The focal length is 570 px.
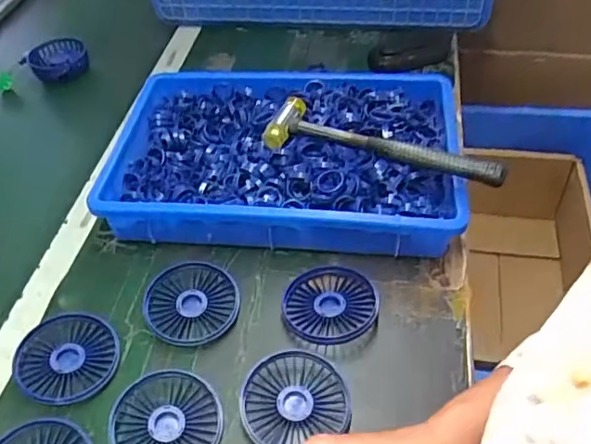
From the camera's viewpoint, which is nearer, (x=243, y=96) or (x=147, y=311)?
(x=147, y=311)

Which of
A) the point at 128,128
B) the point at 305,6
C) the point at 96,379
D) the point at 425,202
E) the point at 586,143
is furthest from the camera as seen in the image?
the point at 586,143

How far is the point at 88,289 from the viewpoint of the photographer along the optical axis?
55.4cm

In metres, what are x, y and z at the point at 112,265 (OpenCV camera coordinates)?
(-0.187, 0.044, 0.581)

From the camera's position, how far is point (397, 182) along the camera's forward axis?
560 mm

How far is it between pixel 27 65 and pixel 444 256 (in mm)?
671

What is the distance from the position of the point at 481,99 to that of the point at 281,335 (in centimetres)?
73.2

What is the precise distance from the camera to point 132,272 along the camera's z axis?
1.886 feet

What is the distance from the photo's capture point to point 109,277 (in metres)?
0.571

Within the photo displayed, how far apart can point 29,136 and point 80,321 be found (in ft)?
1.687

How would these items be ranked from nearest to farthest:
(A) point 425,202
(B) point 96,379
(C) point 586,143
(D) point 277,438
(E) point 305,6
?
(D) point 277,438
(B) point 96,379
(A) point 425,202
(E) point 305,6
(C) point 586,143

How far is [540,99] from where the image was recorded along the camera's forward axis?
1088 millimetres

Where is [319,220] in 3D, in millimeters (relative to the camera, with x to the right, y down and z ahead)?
(22, -1, 532)

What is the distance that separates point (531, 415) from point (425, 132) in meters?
0.370

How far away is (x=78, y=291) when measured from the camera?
549 mm

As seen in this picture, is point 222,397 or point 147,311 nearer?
point 222,397

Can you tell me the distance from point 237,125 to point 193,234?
162mm

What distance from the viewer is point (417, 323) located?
1.721ft

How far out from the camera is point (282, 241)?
1.858 feet

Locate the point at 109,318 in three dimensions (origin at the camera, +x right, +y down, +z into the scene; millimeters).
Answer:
(-173, 90, 529)

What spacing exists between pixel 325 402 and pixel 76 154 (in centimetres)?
68.8

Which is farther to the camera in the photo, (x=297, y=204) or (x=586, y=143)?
(x=586, y=143)

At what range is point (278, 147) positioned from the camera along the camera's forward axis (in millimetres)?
598
